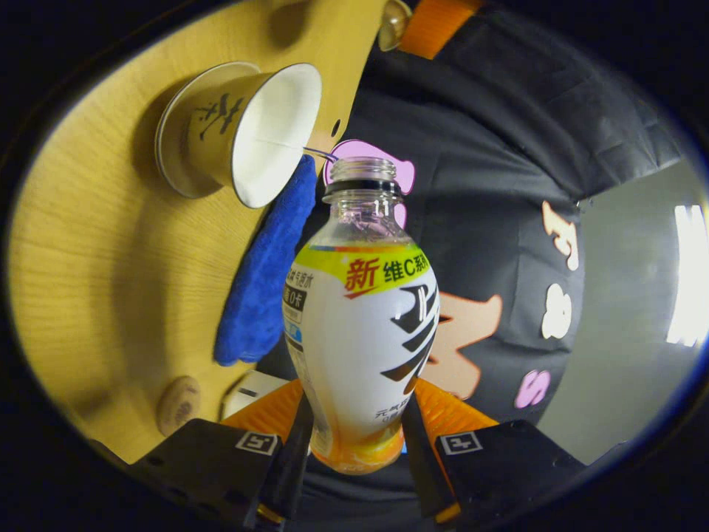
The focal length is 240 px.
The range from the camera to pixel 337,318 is 6.5 centimeters.
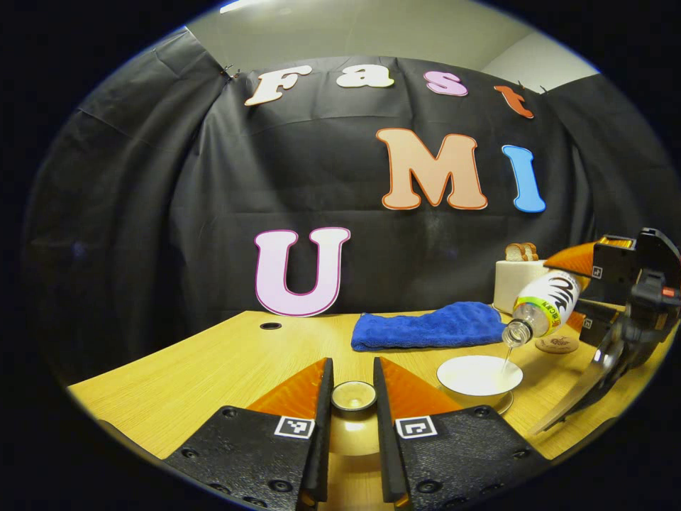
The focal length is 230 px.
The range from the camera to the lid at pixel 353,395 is 10.0 centimeters.
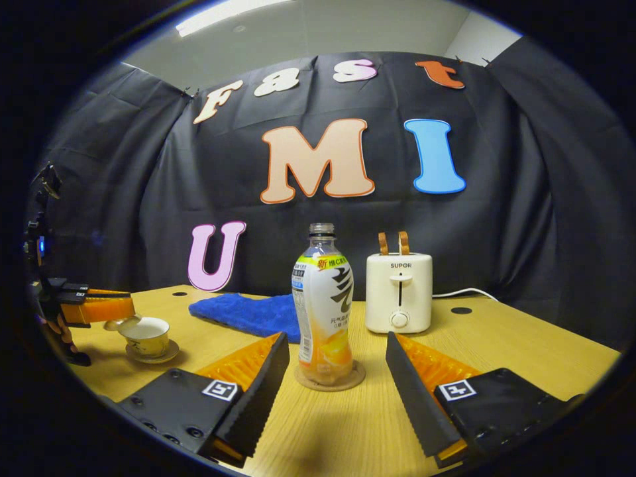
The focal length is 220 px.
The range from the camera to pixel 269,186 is 71.9 centimeters.
